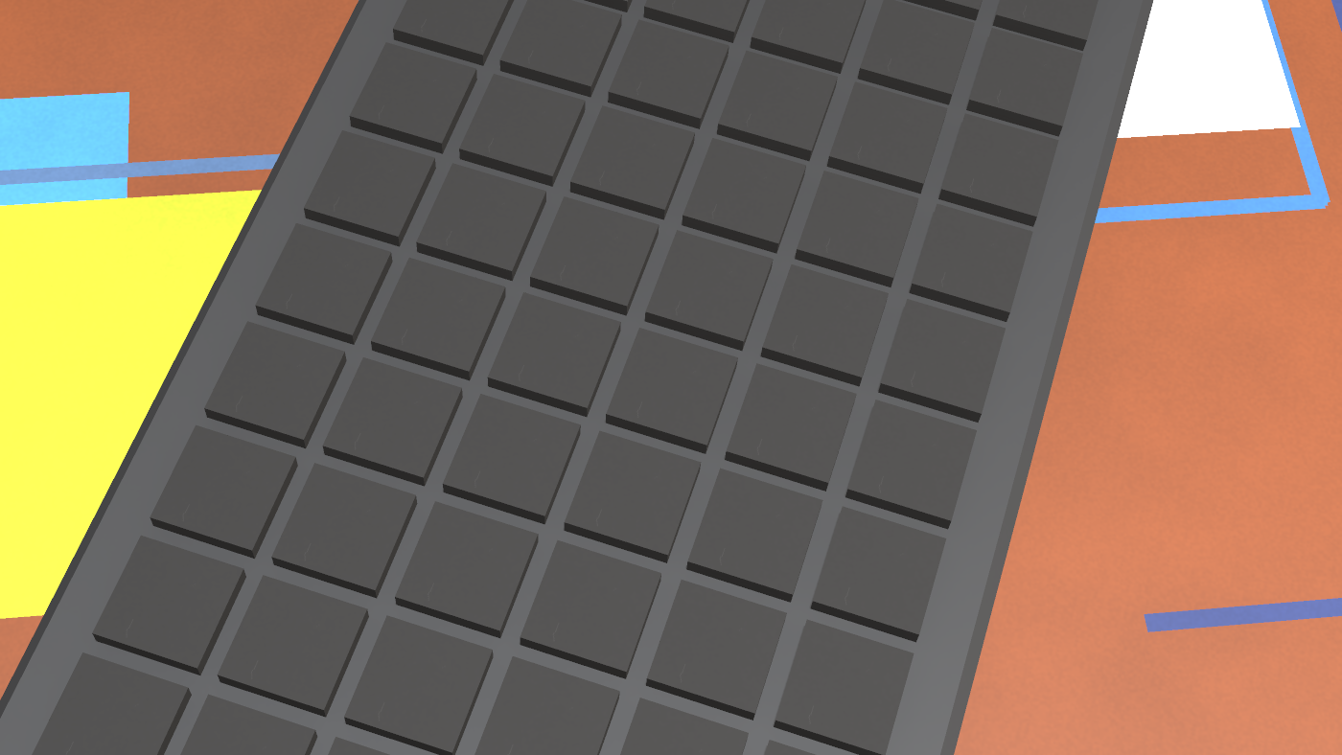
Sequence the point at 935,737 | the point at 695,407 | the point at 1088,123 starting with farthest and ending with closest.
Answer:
the point at 1088,123, the point at 695,407, the point at 935,737

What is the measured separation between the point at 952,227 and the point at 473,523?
0.300 ft

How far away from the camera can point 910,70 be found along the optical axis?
34.2cm

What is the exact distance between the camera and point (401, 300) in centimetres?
31.6

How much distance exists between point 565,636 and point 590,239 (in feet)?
0.220

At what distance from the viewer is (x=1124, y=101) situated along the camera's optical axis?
0.347 m

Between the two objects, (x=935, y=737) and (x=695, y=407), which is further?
(x=695, y=407)

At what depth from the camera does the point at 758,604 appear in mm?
294

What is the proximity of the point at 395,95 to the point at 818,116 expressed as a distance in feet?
0.228

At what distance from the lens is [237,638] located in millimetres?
288

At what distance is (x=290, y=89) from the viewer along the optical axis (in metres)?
0.355

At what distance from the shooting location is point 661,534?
0.980 feet

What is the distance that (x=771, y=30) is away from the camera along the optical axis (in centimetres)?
34.4

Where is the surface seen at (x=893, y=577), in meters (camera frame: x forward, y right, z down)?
(0.297, 0.032, 0.029)

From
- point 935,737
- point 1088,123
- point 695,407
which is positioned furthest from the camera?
point 1088,123

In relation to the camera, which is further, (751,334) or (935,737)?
(751,334)

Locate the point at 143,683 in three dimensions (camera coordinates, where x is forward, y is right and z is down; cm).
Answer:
(28.4, -7.3, 4.3)

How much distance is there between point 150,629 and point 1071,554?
14.0cm

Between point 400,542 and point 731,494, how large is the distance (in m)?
0.049

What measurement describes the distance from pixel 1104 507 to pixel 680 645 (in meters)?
0.077

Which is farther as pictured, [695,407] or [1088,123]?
[1088,123]

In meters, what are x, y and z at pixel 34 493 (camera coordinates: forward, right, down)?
(0.316, -0.099, 0.018)

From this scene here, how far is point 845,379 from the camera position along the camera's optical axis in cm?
31.5
